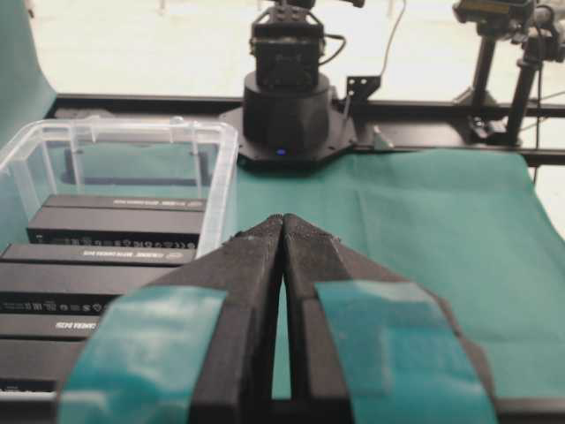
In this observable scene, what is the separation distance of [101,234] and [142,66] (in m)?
1.101

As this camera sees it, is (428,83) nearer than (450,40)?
Yes

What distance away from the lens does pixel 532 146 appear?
2.272 feet

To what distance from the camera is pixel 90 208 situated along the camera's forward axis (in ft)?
1.449

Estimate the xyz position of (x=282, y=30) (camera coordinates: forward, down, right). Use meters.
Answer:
(0.582, -0.184, 0.010)

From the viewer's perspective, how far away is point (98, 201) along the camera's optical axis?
1.476 feet

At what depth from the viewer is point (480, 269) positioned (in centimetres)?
11.3

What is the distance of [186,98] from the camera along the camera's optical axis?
2.383ft

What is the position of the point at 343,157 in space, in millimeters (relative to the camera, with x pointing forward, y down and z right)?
(647, -58, 81)

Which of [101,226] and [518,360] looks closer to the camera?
[518,360]

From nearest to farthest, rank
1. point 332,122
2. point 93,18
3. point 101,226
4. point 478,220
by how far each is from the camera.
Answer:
point 101,226, point 478,220, point 332,122, point 93,18

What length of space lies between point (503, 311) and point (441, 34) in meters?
2.130

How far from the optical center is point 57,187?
0.461m

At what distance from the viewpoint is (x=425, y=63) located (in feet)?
5.831

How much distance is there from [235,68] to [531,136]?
88.3 centimetres

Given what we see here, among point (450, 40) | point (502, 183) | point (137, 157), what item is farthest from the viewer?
point (450, 40)

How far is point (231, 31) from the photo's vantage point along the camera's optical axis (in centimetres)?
172.4

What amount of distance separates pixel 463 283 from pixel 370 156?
1.804 feet

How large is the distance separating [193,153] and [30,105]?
32.8cm

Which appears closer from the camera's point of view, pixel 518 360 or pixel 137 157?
pixel 518 360

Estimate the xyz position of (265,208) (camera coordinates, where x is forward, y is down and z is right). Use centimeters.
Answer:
(57.0, 0.0, -0.8)

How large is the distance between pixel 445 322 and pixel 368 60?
5.546 feet

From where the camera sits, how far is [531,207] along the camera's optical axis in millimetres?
594
